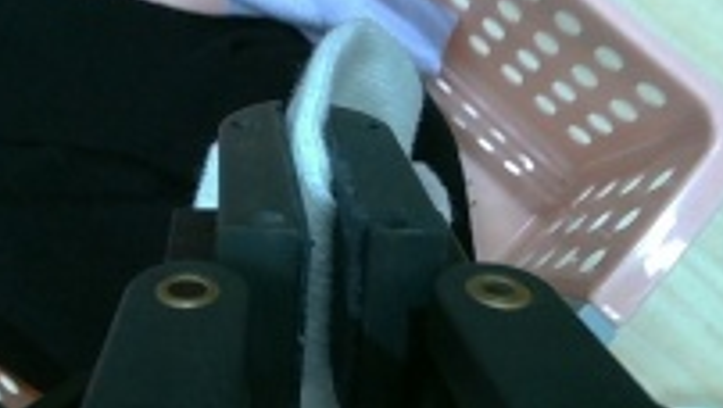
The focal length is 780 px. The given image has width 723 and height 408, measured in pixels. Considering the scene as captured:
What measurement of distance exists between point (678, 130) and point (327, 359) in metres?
0.171

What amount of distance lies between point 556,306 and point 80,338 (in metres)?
0.204

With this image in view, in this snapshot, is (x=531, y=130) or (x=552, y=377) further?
(x=531, y=130)

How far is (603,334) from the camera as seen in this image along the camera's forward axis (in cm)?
20.7

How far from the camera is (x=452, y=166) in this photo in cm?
27.4

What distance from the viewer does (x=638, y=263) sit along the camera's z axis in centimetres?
21.1

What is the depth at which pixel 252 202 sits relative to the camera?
8.3cm

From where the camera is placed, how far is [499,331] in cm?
7.0

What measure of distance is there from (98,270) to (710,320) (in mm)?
211

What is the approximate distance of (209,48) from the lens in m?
0.254

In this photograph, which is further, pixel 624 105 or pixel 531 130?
pixel 531 130

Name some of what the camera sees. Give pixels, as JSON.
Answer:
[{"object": "white sock", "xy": [352, 94]}]

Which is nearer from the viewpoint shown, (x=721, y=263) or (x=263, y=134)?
(x=263, y=134)

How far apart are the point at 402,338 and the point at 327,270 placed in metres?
0.013

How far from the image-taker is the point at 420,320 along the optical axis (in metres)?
0.081

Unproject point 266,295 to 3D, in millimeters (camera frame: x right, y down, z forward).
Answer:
(-10, 9, 80)

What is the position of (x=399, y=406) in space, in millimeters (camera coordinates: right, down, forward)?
(3, 21, 84)

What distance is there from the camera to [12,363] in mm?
244
